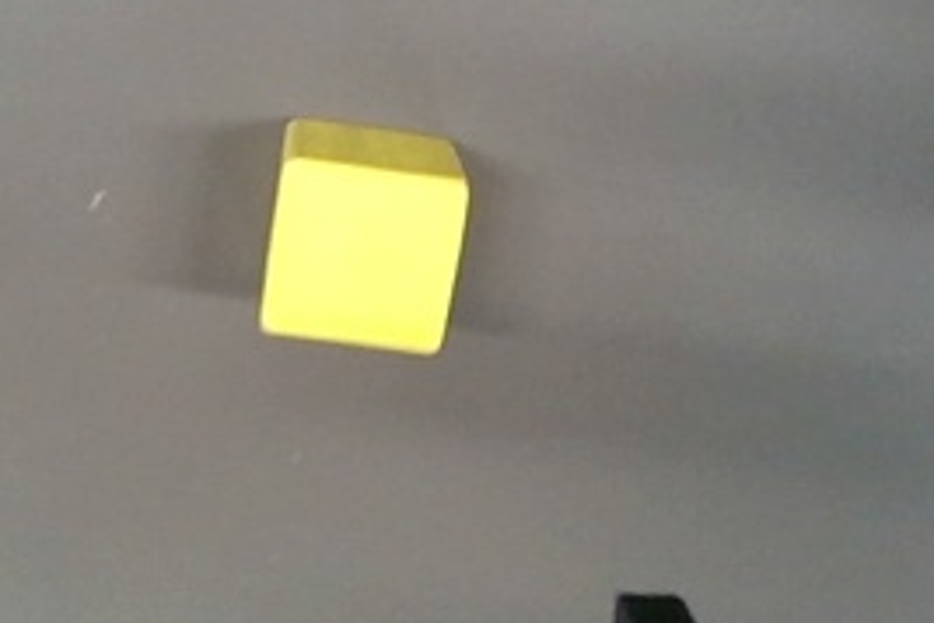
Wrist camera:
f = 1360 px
Tell me the distance from the viewpoint to the yellow block at 365,236. Answer in millimetres. Return JSON. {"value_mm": 362}
Please work out how wide the yellow block at 365,236 is. Answer in millimetres. Return JSON. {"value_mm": 50}
